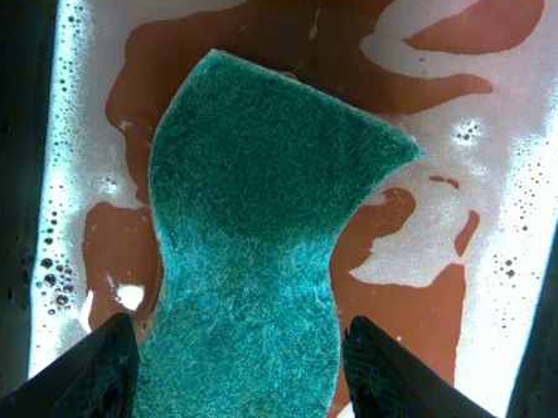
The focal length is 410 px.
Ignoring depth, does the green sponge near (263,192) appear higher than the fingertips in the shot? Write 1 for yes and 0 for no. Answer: 1
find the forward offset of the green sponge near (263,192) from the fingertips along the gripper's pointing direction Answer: Roughly 31 mm
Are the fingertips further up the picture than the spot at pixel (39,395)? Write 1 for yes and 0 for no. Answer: 1
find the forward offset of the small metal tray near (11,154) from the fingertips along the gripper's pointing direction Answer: Roughly 36 mm
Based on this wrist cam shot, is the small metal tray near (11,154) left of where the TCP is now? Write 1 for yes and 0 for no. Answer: 1
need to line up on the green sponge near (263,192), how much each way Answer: 7 mm right, 22 mm up
